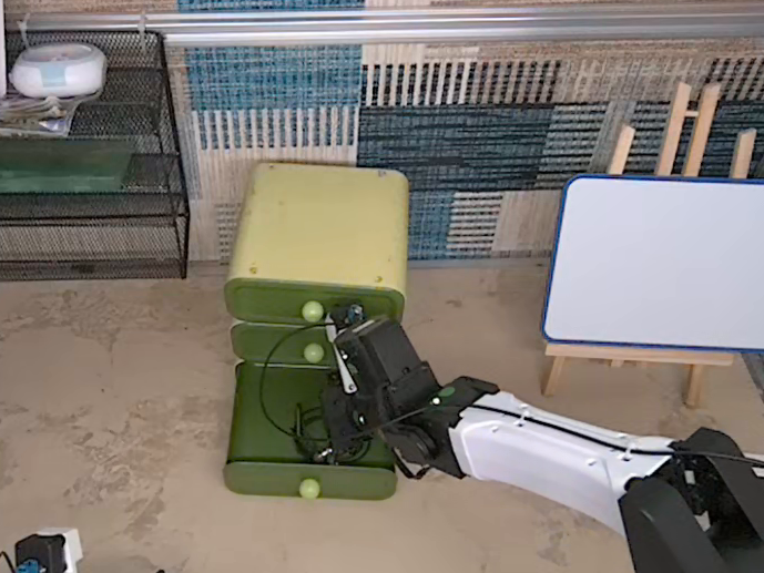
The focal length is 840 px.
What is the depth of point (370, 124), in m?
1.095
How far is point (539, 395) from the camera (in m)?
1.085
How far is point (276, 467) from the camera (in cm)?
96.1
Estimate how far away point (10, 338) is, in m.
1.162
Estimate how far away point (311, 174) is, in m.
1.016
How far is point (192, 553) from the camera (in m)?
0.957
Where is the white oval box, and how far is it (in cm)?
(61, 68), 87.7 cm
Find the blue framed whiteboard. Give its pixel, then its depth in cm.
(619, 256), 98.0 cm
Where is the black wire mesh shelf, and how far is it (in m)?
(72, 185), 0.958 m
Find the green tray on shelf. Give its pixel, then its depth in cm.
(43, 165), 100.4 cm
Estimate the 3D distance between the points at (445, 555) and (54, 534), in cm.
47.5
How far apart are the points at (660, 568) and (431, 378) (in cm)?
28.5
